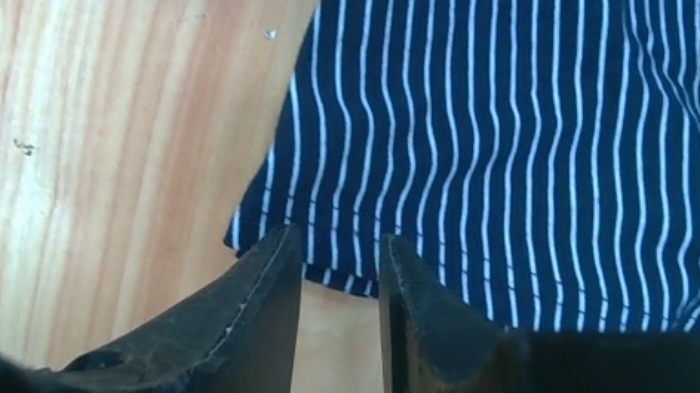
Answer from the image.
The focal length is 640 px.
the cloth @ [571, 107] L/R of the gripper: right
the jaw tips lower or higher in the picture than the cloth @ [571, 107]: lower
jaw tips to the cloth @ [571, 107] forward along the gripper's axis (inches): 2
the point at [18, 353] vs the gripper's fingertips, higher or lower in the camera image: lower
